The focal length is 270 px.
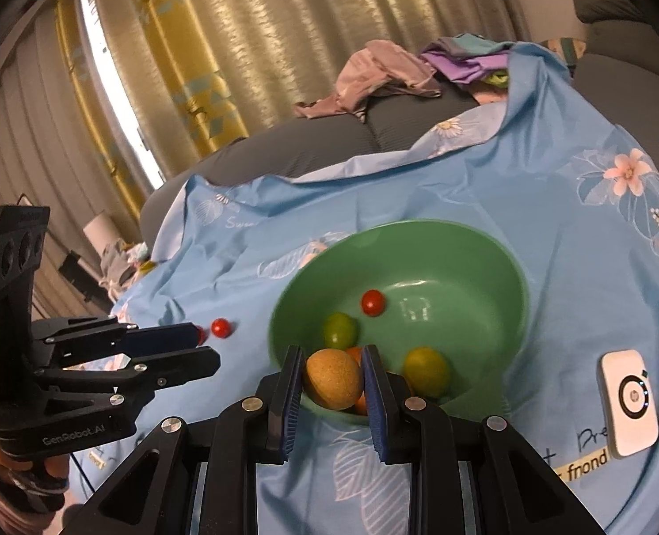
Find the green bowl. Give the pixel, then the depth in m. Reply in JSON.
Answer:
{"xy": [502, 262], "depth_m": 0.188}

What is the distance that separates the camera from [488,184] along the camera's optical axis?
0.427 metres

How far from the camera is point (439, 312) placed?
9.98 inches

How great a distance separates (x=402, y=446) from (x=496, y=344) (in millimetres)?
177

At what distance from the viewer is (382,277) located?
0.972 ft

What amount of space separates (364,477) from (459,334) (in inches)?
5.92

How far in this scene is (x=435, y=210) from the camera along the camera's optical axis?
0.412m

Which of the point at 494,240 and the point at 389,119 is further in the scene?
the point at 389,119

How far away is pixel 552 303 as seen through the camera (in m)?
0.210

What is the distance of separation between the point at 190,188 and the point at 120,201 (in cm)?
85.6

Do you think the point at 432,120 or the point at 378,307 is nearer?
the point at 378,307

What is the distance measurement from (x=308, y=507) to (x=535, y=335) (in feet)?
0.803

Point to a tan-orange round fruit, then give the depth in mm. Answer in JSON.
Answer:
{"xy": [332, 379], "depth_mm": 100}

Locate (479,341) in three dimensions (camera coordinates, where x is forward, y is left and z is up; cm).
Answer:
(20.9, -13.3, -6.4)

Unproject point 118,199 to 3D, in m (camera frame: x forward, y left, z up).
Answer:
(1.085, 1.110, 0.377)

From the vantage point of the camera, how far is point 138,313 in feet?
1.583

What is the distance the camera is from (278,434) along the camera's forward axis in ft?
0.220

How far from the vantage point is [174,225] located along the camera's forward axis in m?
0.689

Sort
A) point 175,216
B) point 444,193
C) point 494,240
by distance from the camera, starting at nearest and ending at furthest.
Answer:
point 494,240, point 444,193, point 175,216
